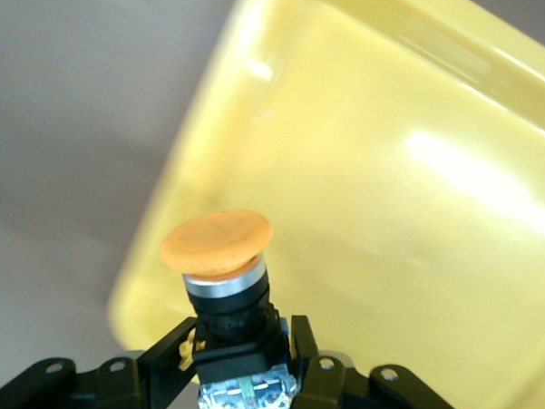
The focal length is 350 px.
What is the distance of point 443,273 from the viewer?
0.243 m

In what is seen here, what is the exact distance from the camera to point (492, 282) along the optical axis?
0.807 feet

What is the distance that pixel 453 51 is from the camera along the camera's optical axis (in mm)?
188

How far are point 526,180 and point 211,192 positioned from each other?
20.3 centimetres

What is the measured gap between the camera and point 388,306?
0.250 meters

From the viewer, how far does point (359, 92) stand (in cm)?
20.8

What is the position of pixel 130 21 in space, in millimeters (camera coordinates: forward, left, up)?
(195, 80, 103)

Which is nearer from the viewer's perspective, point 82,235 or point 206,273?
point 206,273

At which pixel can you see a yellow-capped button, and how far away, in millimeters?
[221,290], 120 millimeters

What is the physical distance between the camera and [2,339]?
0.252 m

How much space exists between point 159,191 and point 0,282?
133mm

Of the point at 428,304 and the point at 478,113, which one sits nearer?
the point at 478,113

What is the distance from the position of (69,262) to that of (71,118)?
9.7 centimetres

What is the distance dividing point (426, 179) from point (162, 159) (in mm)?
167

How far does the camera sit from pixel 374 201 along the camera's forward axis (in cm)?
22.8

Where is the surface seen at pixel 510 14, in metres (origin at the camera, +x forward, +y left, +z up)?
(0.198, -0.135, 0.107)

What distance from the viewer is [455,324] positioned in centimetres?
25.5

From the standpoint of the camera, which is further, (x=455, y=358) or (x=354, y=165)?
(x=455, y=358)
